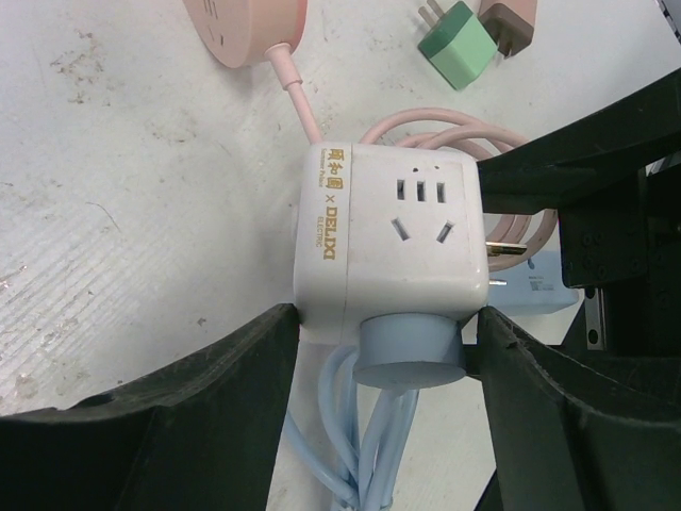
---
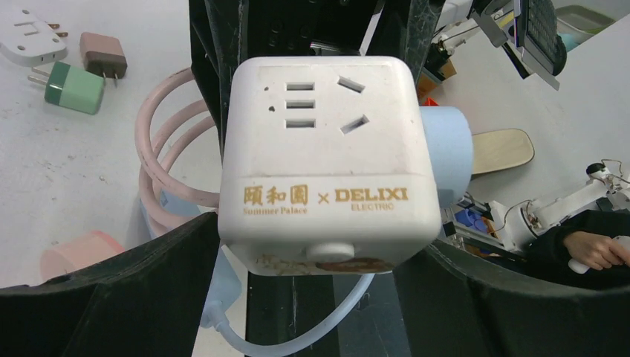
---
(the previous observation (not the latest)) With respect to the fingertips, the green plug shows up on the right side of the frame.
